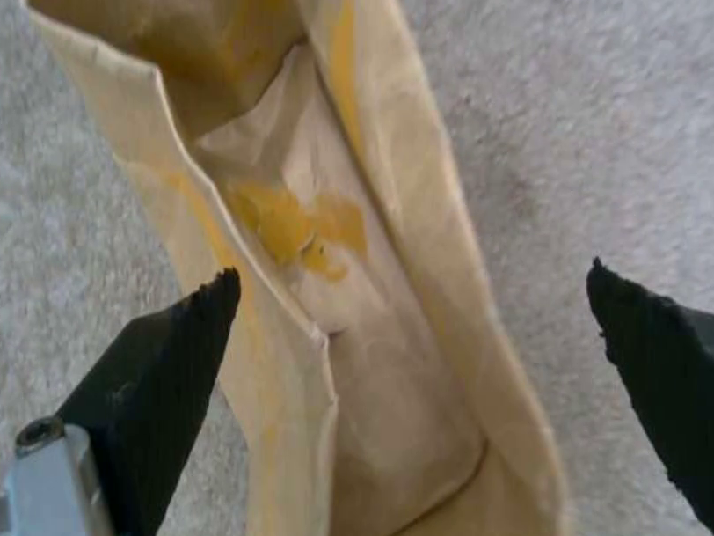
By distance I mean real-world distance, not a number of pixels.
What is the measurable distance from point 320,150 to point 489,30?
71 mm

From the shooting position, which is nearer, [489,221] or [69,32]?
[69,32]

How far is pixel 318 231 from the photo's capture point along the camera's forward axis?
0.152m

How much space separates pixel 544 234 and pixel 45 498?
5.71 inches

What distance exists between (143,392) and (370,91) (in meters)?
0.074

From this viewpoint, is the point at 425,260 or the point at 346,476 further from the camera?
the point at 346,476

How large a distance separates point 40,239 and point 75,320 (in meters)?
0.031

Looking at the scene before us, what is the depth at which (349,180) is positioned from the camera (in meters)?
0.151

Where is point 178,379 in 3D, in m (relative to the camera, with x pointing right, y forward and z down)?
(-0.038, 0.093, 0.018)

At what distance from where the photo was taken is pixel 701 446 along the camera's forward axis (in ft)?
0.258

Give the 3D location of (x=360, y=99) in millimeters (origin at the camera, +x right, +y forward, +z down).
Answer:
(1, 116, -34)

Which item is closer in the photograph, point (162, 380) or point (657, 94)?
point (162, 380)

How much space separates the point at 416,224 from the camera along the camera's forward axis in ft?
0.356

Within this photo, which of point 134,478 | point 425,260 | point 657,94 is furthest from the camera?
point 657,94

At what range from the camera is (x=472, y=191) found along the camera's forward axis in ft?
0.510

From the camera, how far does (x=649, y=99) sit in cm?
14.6

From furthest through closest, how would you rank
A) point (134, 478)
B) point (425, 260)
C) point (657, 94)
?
point (657, 94) → point (425, 260) → point (134, 478)

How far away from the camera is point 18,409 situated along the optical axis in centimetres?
18.5

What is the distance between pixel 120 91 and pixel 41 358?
4.41 inches

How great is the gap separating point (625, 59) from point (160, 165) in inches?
6.36

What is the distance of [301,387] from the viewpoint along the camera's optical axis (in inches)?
5.05

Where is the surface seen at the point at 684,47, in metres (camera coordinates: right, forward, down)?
(0.115, 0.145, -0.058)

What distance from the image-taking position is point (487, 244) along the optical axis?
15.3cm
